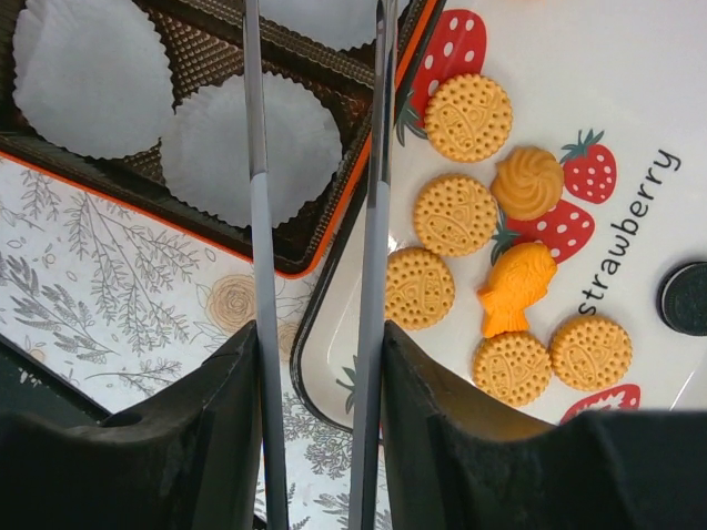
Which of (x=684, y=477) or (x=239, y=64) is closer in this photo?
(x=684, y=477)

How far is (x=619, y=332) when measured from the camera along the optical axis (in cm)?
29.9

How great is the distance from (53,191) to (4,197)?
0.031 m

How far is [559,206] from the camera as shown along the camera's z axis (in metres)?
0.294

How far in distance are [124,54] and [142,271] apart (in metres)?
0.126

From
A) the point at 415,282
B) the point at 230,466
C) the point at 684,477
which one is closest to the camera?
the point at 684,477

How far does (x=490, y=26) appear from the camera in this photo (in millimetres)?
273

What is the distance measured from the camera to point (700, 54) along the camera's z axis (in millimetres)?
282

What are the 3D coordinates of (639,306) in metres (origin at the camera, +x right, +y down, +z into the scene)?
(0.178, 0.026, 0.308)

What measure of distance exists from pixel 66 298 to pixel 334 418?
0.613ft

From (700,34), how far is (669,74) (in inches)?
1.00

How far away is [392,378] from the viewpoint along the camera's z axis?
108mm

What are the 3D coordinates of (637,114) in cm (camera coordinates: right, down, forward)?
(16.4, -8.7, 28.7)

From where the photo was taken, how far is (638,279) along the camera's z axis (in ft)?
1.000

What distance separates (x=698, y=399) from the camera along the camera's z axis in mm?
321

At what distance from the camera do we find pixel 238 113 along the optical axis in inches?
10.39

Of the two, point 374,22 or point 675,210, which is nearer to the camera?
point 374,22

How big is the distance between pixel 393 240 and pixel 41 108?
8.38 inches

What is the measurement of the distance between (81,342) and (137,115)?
0.487 ft

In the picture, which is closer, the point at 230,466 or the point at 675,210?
the point at 230,466

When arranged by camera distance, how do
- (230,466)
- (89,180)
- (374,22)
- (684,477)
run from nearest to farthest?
(684,477) → (230,466) → (89,180) → (374,22)

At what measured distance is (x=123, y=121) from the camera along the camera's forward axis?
262 millimetres

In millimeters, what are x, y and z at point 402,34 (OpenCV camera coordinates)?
(23, -113, 237)
